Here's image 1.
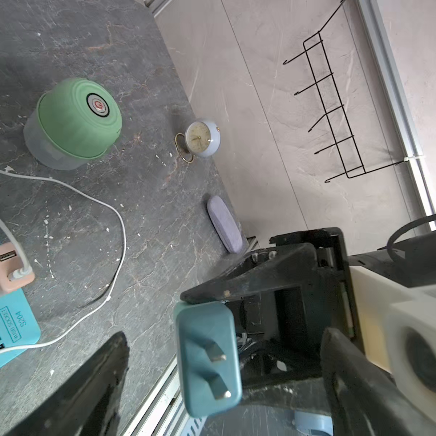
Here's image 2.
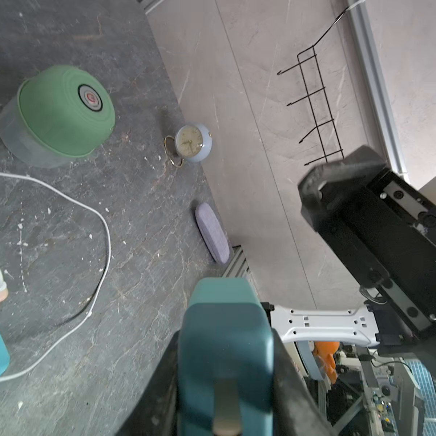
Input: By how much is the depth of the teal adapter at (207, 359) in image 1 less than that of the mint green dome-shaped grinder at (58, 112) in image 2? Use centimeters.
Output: 12.4 cm
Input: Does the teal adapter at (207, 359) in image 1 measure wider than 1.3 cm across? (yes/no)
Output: yes
